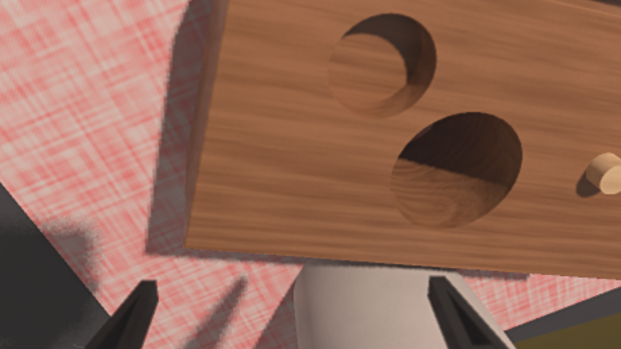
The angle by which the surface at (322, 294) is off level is 85 degrees.
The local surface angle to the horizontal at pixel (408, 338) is 87 degrees.
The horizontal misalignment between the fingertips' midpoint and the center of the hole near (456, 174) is 5.9 cm.
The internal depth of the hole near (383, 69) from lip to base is 1.1 cm.
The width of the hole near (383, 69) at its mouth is 3.1 cm.
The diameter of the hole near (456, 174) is 4.3 cm.
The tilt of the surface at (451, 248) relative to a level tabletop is 0 degrees.
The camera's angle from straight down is 35 degrees.
